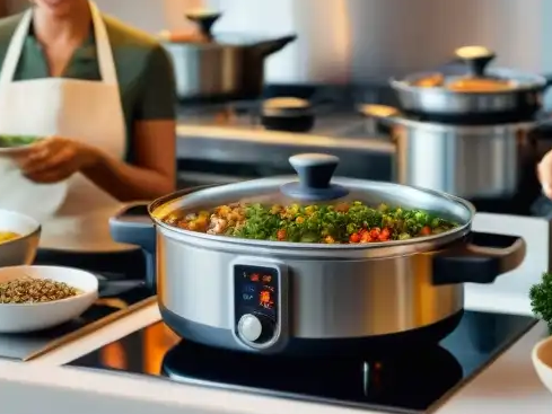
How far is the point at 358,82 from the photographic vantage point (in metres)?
4.19

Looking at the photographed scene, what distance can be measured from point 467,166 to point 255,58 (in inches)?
39.4

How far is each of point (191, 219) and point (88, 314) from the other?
0.26 metres

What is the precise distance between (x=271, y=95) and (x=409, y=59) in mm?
434

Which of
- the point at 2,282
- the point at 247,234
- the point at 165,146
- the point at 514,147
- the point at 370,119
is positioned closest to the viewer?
the point at 247,234

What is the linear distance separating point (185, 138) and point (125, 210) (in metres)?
1.79

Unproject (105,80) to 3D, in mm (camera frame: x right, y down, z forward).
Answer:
(-310, -231, 2617)

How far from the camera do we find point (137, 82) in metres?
2.62

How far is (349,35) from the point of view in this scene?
4.18m

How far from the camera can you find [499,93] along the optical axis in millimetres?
3170

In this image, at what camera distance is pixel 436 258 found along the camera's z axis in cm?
163

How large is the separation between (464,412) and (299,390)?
19cm

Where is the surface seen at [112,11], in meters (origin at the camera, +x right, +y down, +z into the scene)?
(-0.51, -0.61, 4.48)

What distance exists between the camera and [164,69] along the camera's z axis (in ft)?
8.71

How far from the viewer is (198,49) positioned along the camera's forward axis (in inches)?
154

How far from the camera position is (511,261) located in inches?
64.4

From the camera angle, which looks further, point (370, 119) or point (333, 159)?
point (370, 119)

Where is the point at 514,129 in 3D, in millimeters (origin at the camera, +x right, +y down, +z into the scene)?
(541, -176, 3207)

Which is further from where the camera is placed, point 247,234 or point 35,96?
point 35,96

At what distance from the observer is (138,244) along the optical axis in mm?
1856

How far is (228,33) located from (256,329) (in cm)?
279

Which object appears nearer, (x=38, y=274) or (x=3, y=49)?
(x=38, y=274)

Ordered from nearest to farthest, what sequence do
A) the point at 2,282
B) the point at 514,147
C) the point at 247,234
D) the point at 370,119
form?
the point at 247,234 → the point at 2,282 → the point at 514,147 → the point at 370,119
